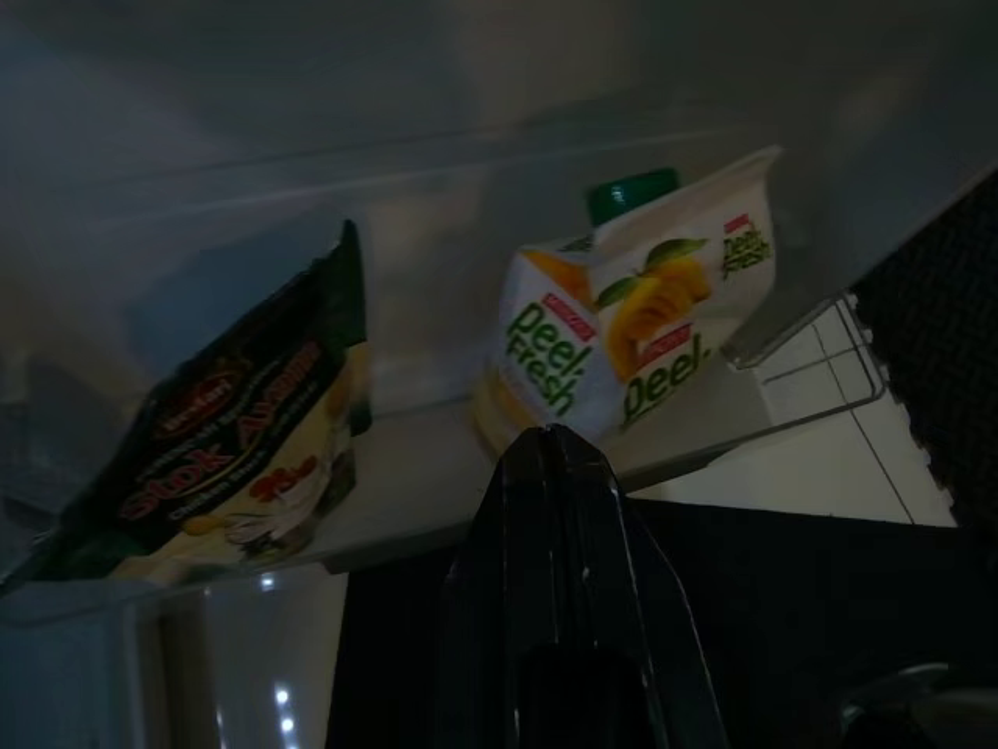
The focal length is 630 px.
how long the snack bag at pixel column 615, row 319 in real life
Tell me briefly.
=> Around 12 cm, longest side.
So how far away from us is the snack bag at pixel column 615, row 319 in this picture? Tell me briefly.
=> I'd say 19 cm.
